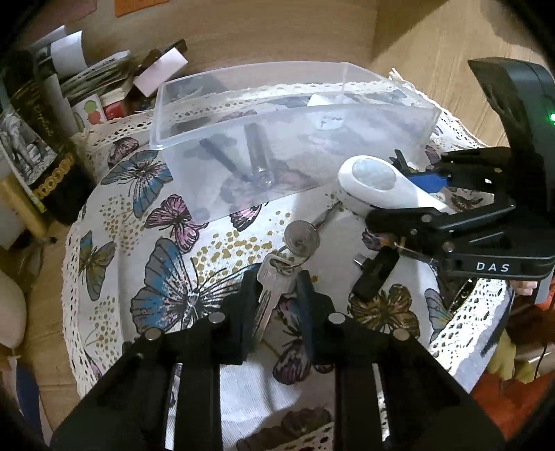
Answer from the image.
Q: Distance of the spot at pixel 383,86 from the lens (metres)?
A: Around 0.199 m.
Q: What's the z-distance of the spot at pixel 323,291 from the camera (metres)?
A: Roughly 0.122 m.
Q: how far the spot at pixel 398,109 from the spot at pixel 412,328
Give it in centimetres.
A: approx 16.1 cm
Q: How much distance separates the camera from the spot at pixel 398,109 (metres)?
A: 0.132 m or so.
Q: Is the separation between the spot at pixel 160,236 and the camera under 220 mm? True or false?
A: True.
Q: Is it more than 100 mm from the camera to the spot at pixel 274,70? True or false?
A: True.
